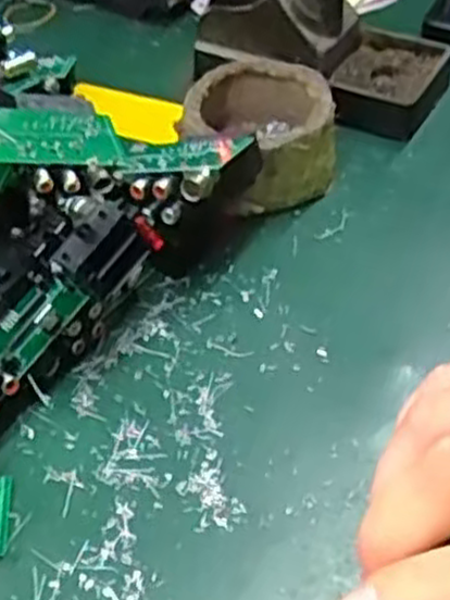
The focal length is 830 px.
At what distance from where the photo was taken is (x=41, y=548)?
335 mm

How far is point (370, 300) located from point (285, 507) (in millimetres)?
123

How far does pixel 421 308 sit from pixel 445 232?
0.060 meters

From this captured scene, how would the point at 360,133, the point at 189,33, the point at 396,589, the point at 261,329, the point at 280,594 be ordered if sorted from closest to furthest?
1. the point at 396,589
2. the point at 280,594
3. the point at 261,329
4. the point at 360,133
5. the point at 189,33

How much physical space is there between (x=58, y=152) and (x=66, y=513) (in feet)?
0.566

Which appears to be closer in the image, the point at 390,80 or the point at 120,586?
the point at 120,586

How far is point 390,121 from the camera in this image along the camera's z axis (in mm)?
502

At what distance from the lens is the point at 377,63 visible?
1.745 feet

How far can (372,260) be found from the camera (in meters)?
0.439

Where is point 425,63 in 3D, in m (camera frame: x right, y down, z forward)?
(0.122, -0.144, 0.522)

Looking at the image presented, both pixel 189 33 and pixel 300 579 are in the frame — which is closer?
pixel 300 579

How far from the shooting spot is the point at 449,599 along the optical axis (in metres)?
0.177

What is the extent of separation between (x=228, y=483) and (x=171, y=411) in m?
0.047

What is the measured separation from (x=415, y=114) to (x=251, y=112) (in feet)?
0.317

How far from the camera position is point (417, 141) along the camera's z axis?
0.502 meters

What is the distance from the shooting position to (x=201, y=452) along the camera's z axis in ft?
1.196

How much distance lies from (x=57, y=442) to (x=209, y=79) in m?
0.230

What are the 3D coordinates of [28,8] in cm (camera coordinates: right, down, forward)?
(-15.3, -22.6, 64.6)

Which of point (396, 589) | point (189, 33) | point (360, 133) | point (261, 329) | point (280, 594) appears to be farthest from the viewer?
point (189, 33)

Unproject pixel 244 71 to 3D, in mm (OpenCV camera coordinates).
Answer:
(11, -132, 488)

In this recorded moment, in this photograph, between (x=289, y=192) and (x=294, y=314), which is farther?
(x=289, y=192)

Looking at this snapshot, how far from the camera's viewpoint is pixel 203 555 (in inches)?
13.07

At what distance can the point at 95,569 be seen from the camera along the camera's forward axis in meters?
0.328
